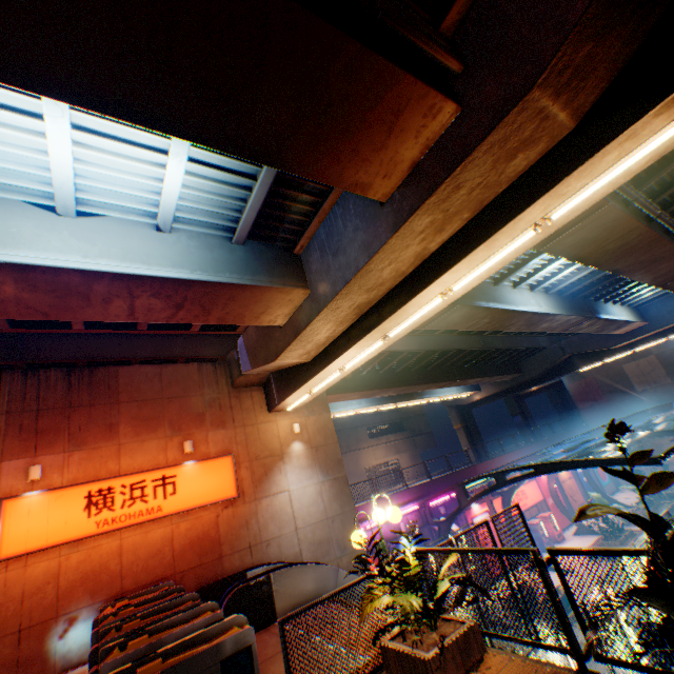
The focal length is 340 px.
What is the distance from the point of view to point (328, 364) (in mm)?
11328

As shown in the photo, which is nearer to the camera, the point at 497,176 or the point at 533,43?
the point at 533,43

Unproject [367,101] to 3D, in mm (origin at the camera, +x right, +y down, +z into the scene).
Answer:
(448, -3517, 5035)

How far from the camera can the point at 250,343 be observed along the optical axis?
13.2 m

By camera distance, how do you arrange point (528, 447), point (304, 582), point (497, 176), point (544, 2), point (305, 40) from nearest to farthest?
point (305, 40) < point (544, 2) < point (497, 176) < point (304, 582) < point (528, 447)

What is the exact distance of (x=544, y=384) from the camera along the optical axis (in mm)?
47000

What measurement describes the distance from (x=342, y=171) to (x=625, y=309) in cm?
3005

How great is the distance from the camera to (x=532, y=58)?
4586mm

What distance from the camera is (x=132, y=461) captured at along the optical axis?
11898 mm

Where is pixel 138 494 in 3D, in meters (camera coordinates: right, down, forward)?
(-6.72, 5.33, 11.41)

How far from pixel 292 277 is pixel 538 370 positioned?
111 ft

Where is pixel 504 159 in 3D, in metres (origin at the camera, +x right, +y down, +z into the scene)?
(2.83, -2.99, 5.68)

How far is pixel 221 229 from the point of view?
28.6ft

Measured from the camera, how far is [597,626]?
2.74 meters

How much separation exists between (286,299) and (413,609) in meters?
7.36

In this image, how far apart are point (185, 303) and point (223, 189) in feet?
9.64

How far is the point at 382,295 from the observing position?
905 cm

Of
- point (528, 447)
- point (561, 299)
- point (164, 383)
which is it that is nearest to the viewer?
point (164, 383)

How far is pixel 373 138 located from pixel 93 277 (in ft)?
19.9

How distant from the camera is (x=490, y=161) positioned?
18.5 ft

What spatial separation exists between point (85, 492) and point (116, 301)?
715 cm

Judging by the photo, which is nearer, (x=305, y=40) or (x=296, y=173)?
(x=305, y=40)
